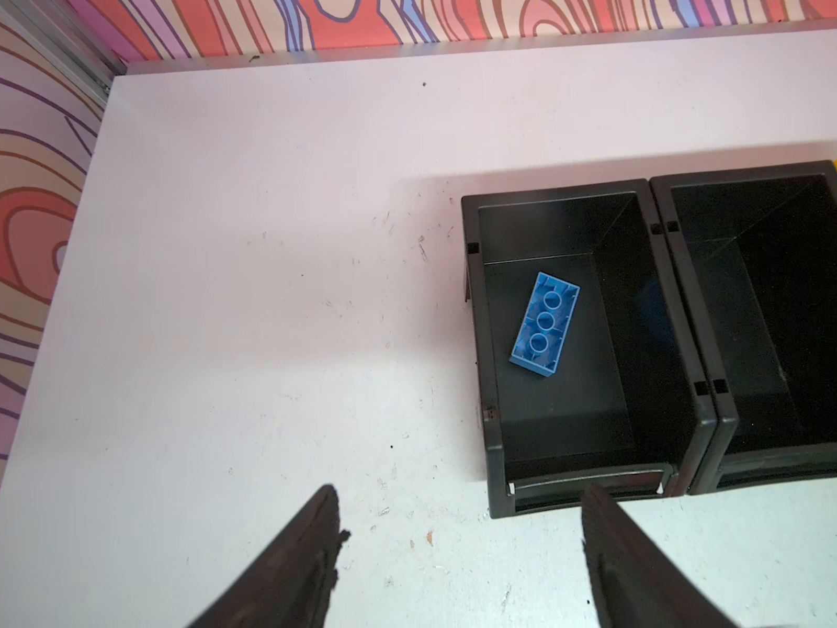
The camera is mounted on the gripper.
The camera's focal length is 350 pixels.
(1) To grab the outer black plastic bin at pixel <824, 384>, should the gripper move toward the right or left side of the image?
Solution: right
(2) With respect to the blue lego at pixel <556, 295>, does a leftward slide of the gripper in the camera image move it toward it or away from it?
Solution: away from it
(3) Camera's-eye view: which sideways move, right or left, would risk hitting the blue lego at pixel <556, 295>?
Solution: right
